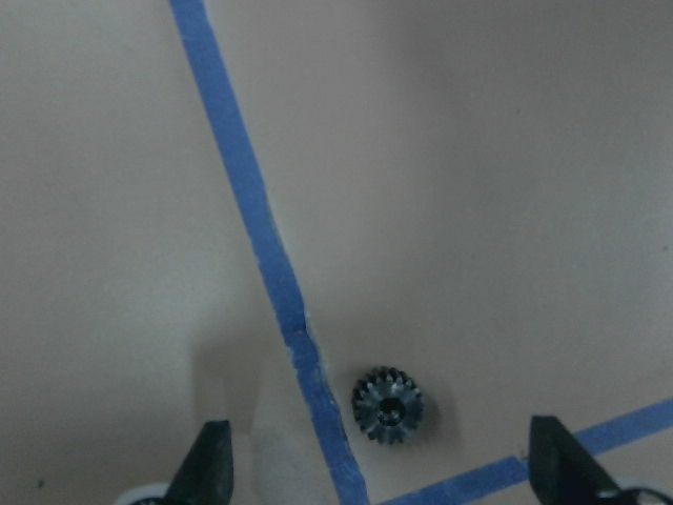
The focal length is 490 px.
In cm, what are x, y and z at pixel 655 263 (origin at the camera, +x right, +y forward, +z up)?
(10.5, 16.1, -0.3)

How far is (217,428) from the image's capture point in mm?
138

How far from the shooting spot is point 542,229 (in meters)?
0.158

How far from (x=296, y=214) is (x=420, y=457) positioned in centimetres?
9.0

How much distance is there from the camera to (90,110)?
0.149 metres

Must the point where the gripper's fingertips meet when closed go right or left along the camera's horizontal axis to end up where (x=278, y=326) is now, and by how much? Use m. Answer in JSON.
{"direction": "left", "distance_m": 0.032}

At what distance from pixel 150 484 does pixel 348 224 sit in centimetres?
10.6

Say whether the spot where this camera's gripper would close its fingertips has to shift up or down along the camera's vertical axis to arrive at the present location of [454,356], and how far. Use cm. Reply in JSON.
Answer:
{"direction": "up", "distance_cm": 2.4}

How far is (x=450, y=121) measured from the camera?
15.5 cm

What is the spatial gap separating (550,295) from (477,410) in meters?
0.045

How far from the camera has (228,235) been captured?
0.505ft

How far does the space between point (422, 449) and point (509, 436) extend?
0.030 metres

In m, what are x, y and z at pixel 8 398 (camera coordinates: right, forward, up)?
(-0.105, 0.155, -0.046)

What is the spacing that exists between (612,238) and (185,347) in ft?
0.469

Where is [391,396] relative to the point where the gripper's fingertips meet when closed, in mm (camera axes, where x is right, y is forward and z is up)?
(4, -6, 13)

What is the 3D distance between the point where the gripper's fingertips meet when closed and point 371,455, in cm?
0.9

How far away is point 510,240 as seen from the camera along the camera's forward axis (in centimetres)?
15.8

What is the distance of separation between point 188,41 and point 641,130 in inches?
5.78

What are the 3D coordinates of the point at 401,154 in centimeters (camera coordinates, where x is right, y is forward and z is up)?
(2.0, 15.5, 3.2)

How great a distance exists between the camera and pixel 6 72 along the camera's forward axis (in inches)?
5.81

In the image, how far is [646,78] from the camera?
0.157m

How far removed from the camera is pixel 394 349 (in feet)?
0.521
